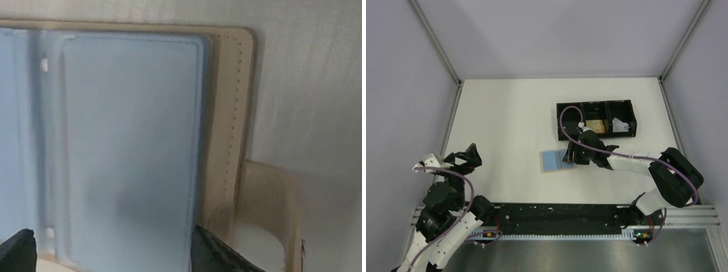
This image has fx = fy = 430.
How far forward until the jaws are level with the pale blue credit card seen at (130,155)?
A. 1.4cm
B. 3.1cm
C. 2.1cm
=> B
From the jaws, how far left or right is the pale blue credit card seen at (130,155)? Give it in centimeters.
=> 0.6cm to the right
